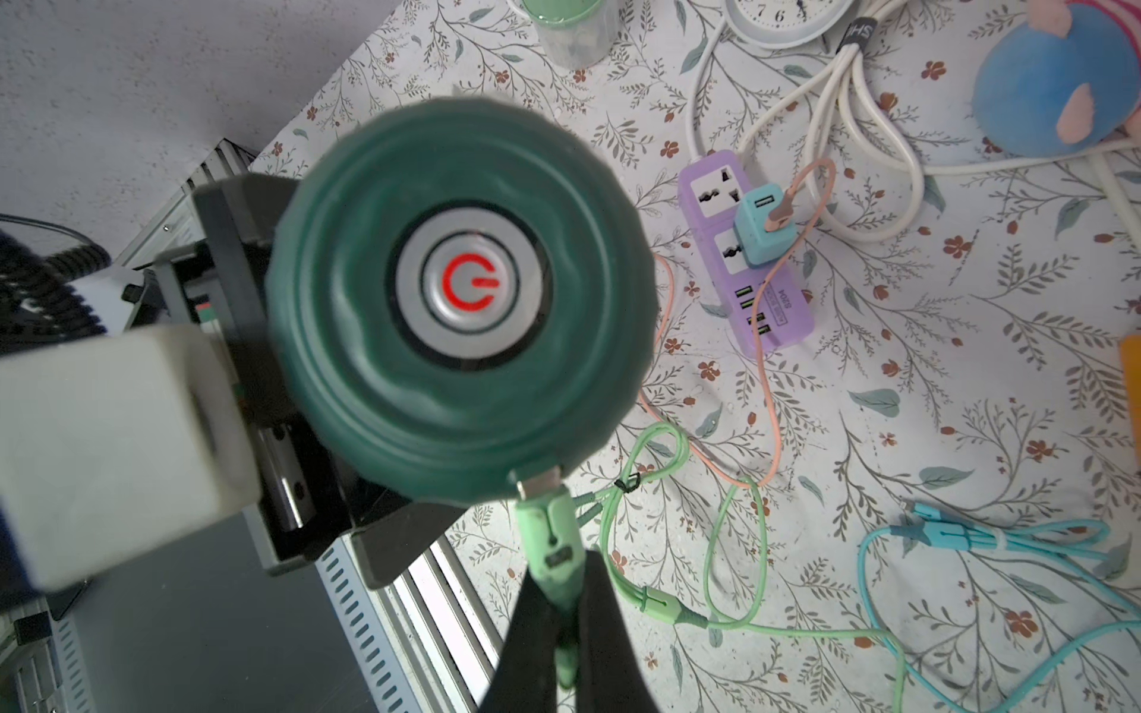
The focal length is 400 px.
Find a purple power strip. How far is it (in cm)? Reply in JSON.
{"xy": [715, 186], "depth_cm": 33.0}
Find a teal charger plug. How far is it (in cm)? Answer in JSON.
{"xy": [766, 231], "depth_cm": 27.0}
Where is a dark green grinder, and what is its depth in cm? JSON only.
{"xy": [461, 295], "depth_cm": 7.4}
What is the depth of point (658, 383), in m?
0.348
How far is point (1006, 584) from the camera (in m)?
0.268
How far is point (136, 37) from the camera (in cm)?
43.9
